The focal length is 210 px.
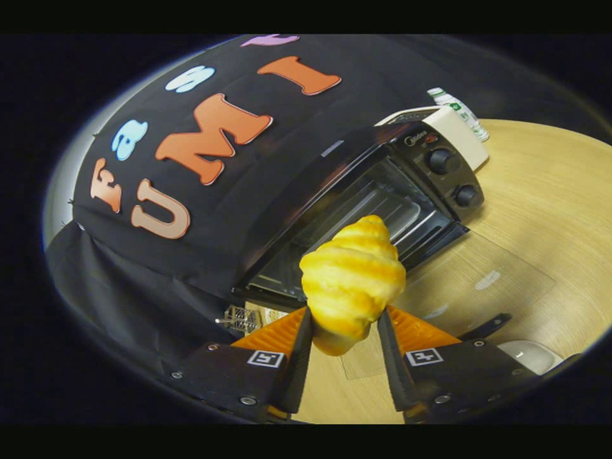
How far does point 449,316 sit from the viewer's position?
19.3 cm

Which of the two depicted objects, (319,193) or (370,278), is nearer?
(370,278)

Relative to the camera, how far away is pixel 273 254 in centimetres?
25.3

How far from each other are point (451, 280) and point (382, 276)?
181mm

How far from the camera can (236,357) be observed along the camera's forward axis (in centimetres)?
6.6

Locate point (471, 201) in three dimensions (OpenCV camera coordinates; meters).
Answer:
(0.187, -0.041, 0.183)

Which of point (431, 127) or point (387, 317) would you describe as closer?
point (387, 317)

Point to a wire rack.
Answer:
(391, 214)

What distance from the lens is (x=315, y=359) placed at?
0.334 meters

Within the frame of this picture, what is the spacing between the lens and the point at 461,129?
0.779 ft

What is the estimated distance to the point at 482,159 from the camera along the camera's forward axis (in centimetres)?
25.5

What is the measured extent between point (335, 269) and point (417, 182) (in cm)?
14.8

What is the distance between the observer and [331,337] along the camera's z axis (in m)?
0.117

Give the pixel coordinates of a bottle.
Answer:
(464, 112)

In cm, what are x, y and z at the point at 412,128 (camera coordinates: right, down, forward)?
(10.0, -11.9, 16.6)

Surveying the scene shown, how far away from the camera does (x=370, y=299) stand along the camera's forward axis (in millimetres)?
117

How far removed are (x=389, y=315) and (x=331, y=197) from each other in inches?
5.70

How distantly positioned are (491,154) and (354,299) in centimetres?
39.9

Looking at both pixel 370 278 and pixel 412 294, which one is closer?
pixel 370 278
